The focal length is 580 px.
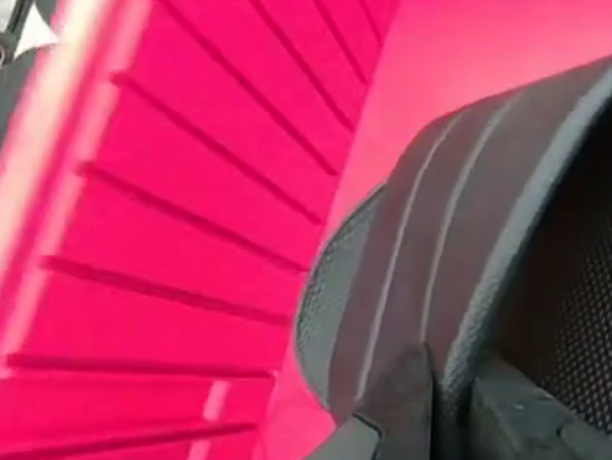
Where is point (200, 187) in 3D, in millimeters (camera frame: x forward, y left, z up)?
(254, 43, 17)

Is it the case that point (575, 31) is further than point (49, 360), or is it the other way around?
point (575, 31)

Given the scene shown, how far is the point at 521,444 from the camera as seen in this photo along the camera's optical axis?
0.061 m

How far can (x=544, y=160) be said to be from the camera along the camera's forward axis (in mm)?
89

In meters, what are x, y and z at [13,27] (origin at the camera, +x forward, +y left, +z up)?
(0.525, 0.240, 0.167)

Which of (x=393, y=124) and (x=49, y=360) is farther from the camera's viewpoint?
(x=393, y=124)

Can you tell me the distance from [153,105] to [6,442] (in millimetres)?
123

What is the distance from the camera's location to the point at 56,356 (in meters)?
0.199

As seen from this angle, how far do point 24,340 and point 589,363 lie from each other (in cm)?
16.3

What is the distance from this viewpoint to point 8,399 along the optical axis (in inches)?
7.26

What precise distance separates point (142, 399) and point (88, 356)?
39mm

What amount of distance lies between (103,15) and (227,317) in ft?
0.468

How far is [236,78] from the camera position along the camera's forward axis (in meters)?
0.263

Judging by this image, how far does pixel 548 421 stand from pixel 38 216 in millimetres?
168

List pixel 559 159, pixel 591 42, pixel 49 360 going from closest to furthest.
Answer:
pixel 559 159 < pixel 49 360 < pixel 591 42

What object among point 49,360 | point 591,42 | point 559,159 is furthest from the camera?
point 591,42

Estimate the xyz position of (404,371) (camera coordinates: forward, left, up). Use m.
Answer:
(0.086, -0.015, -0.022)

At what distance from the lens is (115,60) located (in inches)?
8.13

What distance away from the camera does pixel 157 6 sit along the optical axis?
21.5cm

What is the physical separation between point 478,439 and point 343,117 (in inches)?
11.97

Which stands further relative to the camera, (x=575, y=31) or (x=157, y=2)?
(x=575, y=31)

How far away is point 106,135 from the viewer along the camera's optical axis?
20.5 cm

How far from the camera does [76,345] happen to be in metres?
0.207
